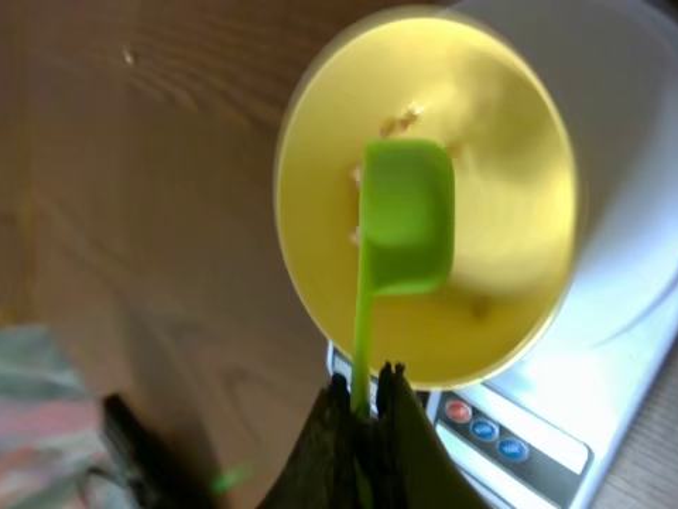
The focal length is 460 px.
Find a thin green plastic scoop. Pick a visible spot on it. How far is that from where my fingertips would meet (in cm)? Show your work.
Where the fingertips would meet: pixel (350, 420), depth ≈ 9.5 cm
Thin green plastic scoop: pixel (407, 167), depth ≈ 11.3 cm
Forward = object depth - fingertip depth = 11.3 - 9.5 = 1.8 cm
Right of the fingertips ≈ 1.4 cm
Down from the fingertips ≈ -5.6 cm
Straight-line distance = √(forward² + right² + down²) = √(1.8² + 1.4² + (-5.6)²) = 6.0 cm
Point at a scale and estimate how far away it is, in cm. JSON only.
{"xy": [530, 426], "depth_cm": 19.4}
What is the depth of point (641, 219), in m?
0.141
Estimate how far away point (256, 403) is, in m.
0.371
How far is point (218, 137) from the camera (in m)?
0.354
